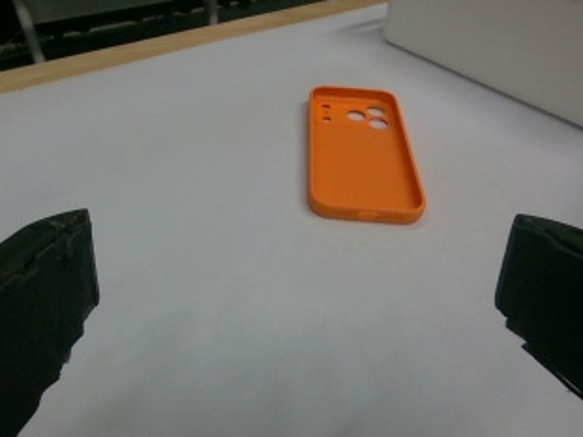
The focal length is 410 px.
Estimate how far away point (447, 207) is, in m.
0.271
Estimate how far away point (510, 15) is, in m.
0.349
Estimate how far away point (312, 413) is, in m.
0.175
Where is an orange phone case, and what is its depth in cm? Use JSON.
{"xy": [364, 184], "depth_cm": 28.3}
